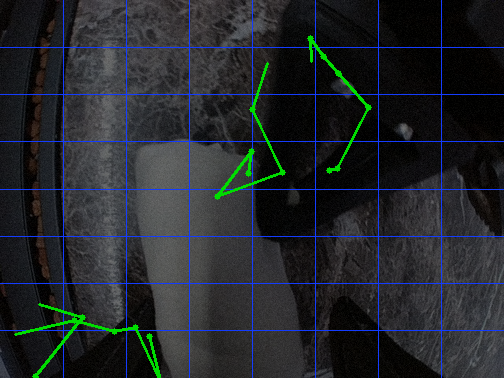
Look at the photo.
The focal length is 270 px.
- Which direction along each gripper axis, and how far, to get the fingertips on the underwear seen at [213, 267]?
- Should be 0.009 m to the left, 0.035 m up and 0.004 m back.
